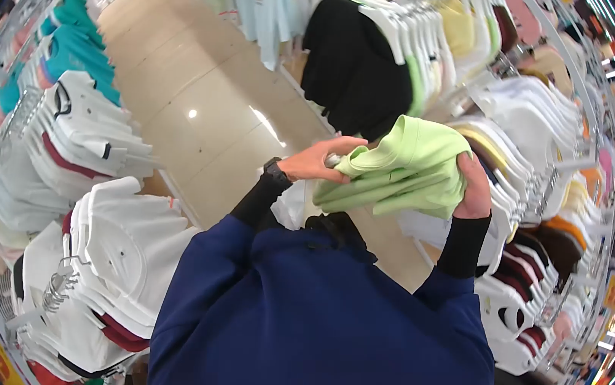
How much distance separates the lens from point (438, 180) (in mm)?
219

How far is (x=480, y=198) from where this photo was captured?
21.6cm

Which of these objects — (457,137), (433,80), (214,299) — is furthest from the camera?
(433,80)

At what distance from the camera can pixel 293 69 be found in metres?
1.232

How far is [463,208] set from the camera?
0.839 ft

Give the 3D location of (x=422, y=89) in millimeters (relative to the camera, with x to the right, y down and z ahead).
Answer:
(288, -260, 493)

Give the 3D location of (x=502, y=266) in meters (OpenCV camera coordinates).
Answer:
(0.687, 0.258, 0.576)

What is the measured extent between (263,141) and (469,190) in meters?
1.525

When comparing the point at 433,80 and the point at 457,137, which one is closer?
the point at 457,137

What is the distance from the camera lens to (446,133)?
20.7 centimetres

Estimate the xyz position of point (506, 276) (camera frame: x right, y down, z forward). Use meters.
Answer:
(0.696, 0.290, 0.551)

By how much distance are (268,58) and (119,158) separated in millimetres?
776

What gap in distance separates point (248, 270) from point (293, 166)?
0.192 metres

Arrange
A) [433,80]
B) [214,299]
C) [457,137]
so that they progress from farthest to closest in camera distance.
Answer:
[433,80] > [214,299] > [457,137]

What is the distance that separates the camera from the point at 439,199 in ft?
0.784

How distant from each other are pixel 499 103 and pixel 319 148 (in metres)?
0.535

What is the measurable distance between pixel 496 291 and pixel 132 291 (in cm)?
113.6

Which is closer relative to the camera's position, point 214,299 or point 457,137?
point 457,137

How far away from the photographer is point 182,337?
200 millimetres

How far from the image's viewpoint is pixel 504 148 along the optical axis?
486 mm

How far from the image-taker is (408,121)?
20.8cm

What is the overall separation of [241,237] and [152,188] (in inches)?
49.56
